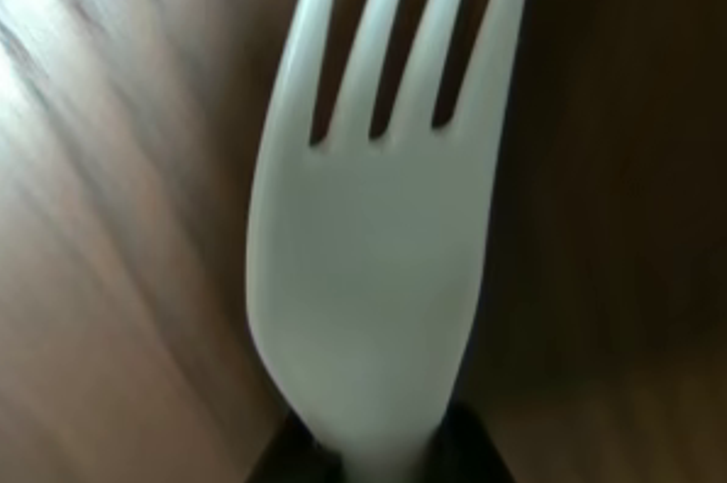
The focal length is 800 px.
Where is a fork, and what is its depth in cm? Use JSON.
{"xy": [369, 215], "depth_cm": 8.1}
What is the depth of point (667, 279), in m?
0.096
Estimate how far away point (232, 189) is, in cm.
8.4
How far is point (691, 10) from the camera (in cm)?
7.9
